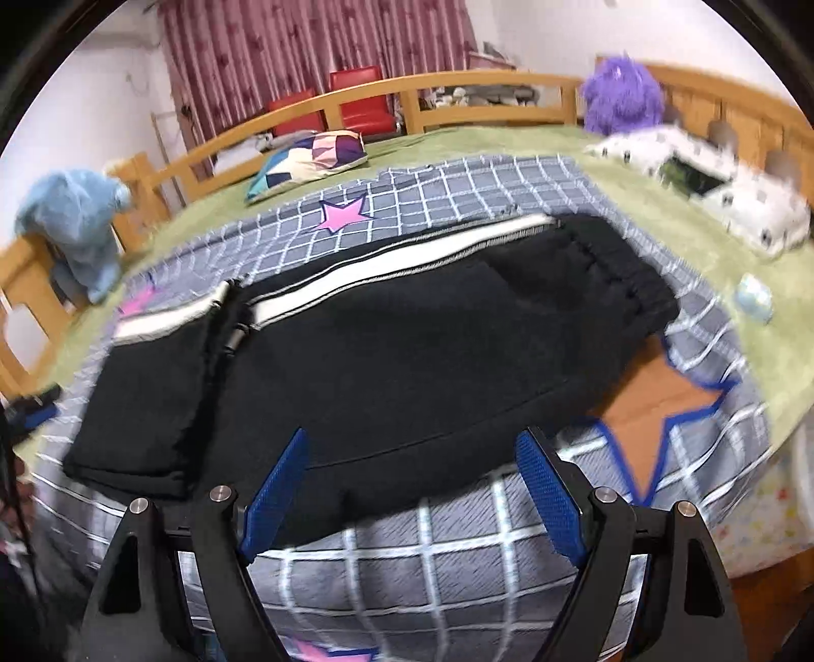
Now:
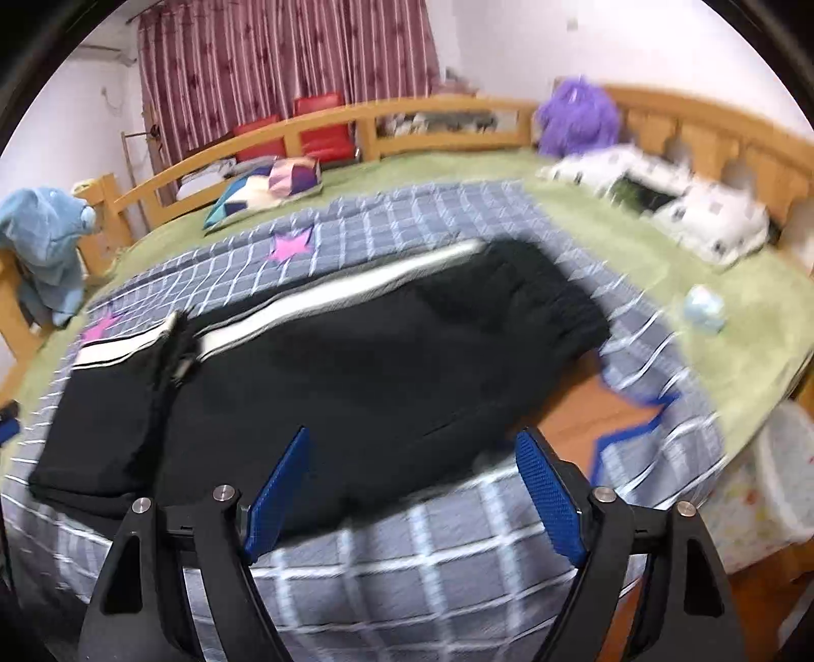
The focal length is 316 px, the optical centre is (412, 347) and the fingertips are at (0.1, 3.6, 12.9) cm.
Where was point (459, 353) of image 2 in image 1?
[536, 326]
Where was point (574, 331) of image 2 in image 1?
[649, 309]
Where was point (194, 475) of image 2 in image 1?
[244, 453]
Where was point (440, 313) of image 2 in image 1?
[511, 286]
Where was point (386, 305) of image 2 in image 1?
[451, 276]
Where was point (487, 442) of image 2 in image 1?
[566, 419]
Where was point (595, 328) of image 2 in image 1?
[669, 307]
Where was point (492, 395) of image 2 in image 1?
[566, 372]
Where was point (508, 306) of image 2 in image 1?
[586, 280]
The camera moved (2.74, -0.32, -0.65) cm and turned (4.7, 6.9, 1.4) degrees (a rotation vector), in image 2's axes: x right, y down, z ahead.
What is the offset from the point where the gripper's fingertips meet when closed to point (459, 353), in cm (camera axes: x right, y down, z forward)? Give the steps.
Match in image 1: (536, 326)
Lens distortion: too large to triangulate
Depth ≈ 20.9 cm
Right of the camera = (x − centre x) × depth ÷ focal length = (459 − 412) × 20.9 ÷ 316 = 3.1 cm
Down from the camera = (y − centre y) × depth ÷ focal length = (353 − 347) × 20.9 ÷ 316 = 0.4 cm
Offset = (right, down, depth) − fingertips = (3.1, 0.4, 20.9) − (0.1, 3.6, 12.9) = (3.0, -3.2, 8.0) cm
Between the fingers? no
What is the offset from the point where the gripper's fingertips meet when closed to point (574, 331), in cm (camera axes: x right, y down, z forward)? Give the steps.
Match in image 1: (649, 309)
Lens distortion: too large to triangulate
Depth ≈ 19.1 cm
Right of the camera ≈ 10.8 cm
Down from the camera ≈ -1.1 cm
Offset = (right, down, depth) − fingertips = (10.8, -1.1, 19.1) − (0.1, 3.6, 12.9) = (10.7, -4.7, 6.2) cm
Between the fingers? no
